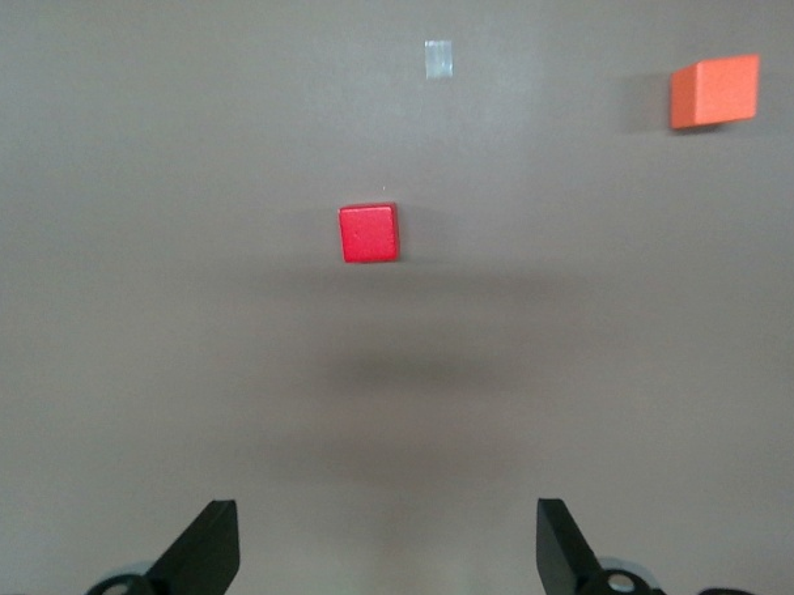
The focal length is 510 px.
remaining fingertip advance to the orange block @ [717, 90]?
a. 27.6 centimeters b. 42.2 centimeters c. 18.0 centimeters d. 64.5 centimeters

a. 27.6 centimeters

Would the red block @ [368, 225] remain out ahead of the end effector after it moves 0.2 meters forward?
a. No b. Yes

b. Yes

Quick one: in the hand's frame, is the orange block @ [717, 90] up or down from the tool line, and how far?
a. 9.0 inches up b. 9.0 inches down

a. 9.0 inches up

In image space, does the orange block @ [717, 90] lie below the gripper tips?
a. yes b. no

b. no

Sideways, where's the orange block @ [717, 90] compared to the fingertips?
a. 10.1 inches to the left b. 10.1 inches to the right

b. 10.1 inches to the right

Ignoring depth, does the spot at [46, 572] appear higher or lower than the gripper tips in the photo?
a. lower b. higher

a. lower

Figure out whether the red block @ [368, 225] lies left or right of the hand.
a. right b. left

b. left

